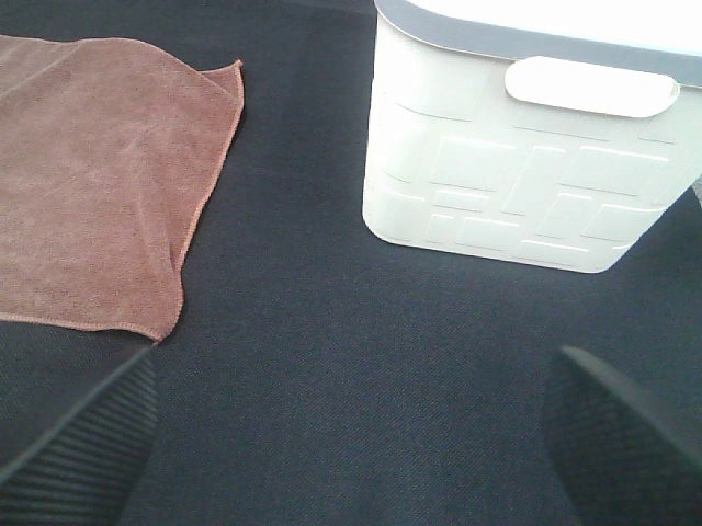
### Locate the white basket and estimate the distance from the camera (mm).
(525, 164), 349 mm

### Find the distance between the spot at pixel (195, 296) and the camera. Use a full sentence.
The distance from the camera to the spot at pixel (195, 296) comes out to 406 mm.

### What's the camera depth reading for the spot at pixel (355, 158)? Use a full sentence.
Seen from the camera, the spot at pixel (355, 158) lies at a depth of 517 mm.

